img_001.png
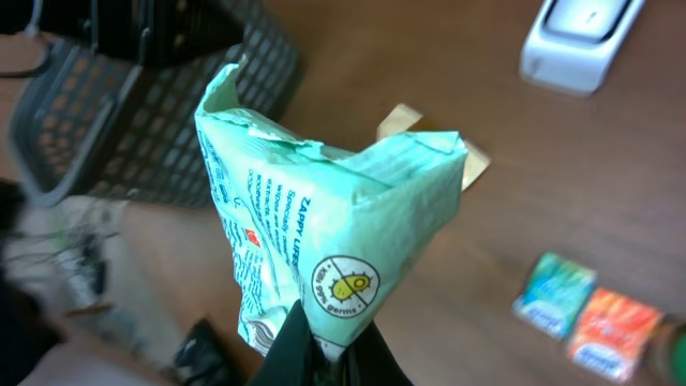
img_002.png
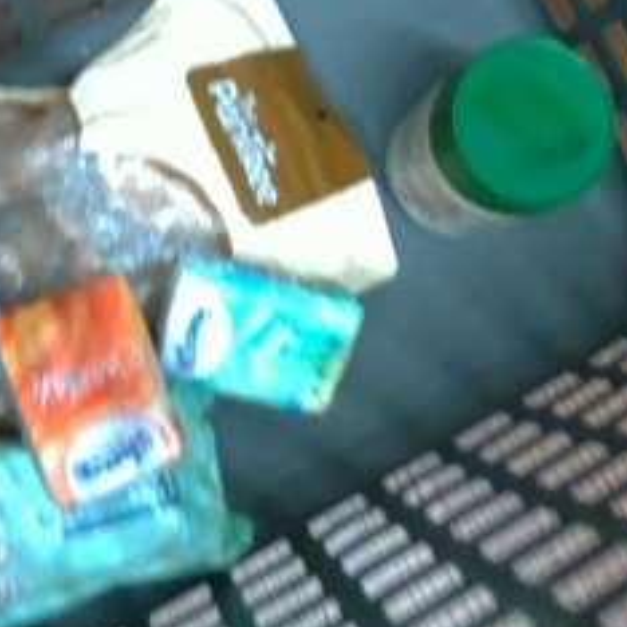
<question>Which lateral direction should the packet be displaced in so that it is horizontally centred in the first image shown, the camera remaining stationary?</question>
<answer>Left.</answer>
